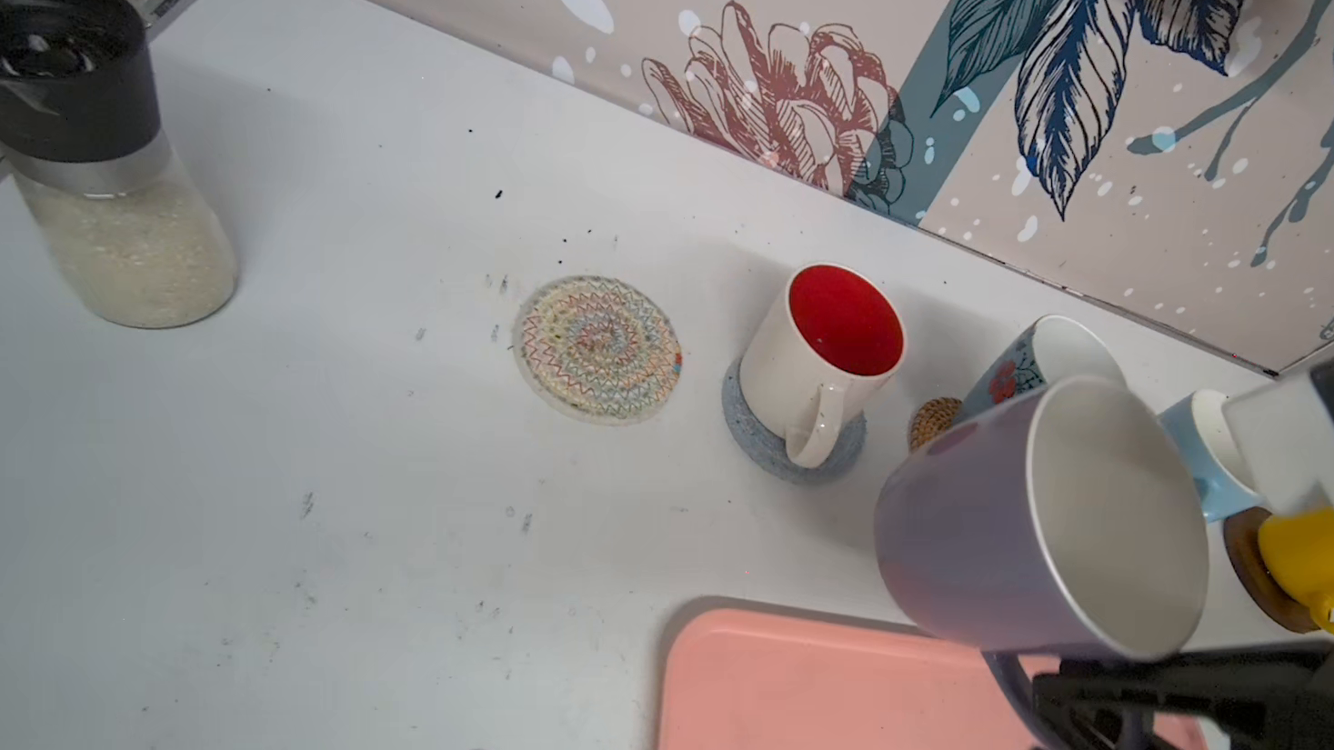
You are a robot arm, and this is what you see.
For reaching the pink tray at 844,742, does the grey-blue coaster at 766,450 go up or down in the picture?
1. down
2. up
1
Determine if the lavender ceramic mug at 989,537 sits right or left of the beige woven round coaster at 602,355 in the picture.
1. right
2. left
1
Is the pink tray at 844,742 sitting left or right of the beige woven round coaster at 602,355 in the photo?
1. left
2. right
2
